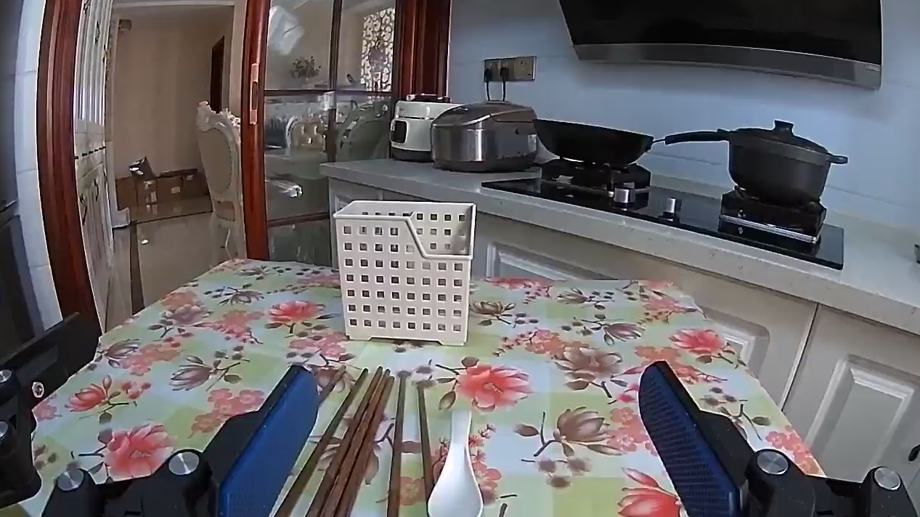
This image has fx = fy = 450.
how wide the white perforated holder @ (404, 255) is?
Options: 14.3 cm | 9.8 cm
14.3 cm
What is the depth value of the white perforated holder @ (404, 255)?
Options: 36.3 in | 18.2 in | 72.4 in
18.2 in
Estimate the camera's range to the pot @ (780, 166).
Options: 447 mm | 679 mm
679 mm
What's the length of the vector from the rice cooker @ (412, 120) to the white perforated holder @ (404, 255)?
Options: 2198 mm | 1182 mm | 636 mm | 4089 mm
1182 mm
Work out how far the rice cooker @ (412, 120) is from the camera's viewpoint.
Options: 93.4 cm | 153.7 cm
153.7 cm
